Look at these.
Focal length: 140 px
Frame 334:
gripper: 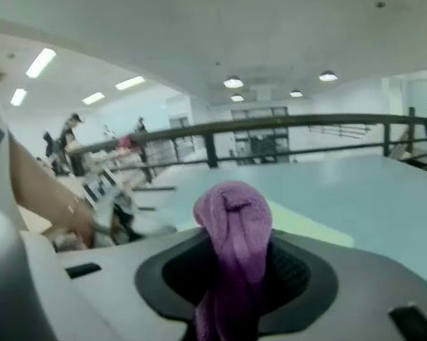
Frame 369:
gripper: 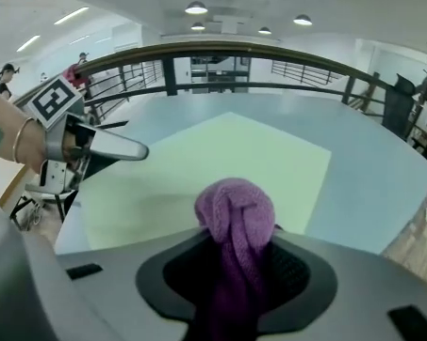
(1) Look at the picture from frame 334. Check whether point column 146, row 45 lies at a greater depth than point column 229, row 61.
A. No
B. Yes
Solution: A. No
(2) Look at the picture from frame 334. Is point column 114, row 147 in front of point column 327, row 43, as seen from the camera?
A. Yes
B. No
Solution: A. Yes
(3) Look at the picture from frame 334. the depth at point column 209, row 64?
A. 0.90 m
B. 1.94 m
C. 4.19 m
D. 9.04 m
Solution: C. 4.19 m
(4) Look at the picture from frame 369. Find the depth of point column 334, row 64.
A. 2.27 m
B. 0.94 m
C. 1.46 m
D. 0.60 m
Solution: D. 0.60 m
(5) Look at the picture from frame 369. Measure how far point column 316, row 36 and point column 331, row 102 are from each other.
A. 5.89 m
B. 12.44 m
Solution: A. 5.89 m
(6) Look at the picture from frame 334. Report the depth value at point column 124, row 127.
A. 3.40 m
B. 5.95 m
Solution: B. 5.95 m
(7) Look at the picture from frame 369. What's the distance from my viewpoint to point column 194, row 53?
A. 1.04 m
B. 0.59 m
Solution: B. 0.59 m
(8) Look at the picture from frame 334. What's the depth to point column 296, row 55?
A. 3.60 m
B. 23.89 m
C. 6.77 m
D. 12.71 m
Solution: A. 3.60 m
